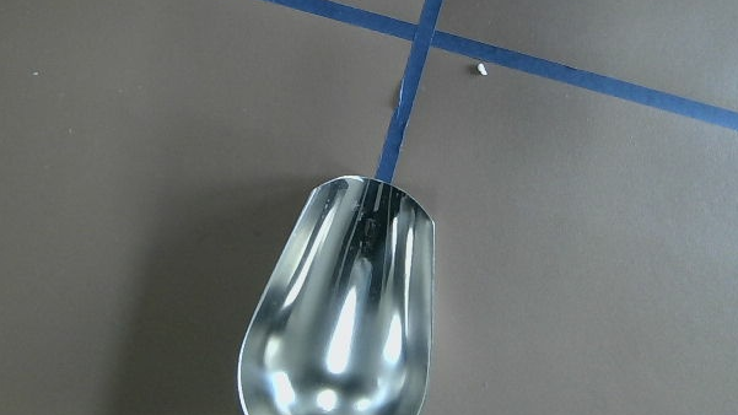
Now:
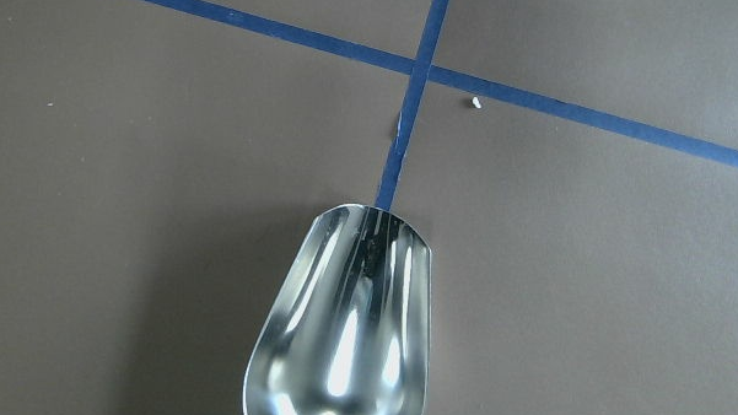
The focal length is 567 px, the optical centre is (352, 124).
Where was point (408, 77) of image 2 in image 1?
[410, 43]
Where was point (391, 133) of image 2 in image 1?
[392, 102]
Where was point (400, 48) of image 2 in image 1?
[402, 12]
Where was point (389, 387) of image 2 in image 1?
[391, 365]
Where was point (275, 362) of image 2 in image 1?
[272, 339]
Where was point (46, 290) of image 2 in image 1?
[34, 266]
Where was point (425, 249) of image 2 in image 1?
[428, 222]
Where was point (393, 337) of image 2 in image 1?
[395, 313]
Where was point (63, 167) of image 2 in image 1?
[50, 139]
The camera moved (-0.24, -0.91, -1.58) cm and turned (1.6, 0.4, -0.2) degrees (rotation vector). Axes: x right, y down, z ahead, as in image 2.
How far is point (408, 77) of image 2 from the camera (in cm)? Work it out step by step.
Same point in image 1: (410, 43)
Lens distortion: small
Corrected for the turn = (410, 43) rotated by (-1.6, -0.4, 0.2) degrees = (406, 59)
Disparity in y = 59 - 77 = -18 px
Pixels from centre = 59 - 124 = -65 px
Depth = (focal length · move down - pixels from centre · move ahead) / disparity = (567 · (-0.91) - (-65) · (-1.58)) / (-18) = (-515.97 - 102.7) / (-18) = -618.67 / (-18) = 34.4 cm
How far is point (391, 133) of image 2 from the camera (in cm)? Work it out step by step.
Same point in image 1: (392, 102)
Lens distortion: small
Corrected for the turn = (392, 102) rotated by (-1.6, -0.4, 0.2) degrees = (388, 118)
Disparity in y = 118 - 133 = -15 px
Pixels from centre = 118 - 124 = -6 px
Depth = (focal length · move down - pixels from centre · move ahead) / disparity = (567 · (-0.91) - (-6) · (-1.58)) / (-15) = (-515.97 - 9.48) / (-15) = -525.45 / (-15) = 35.0 cm
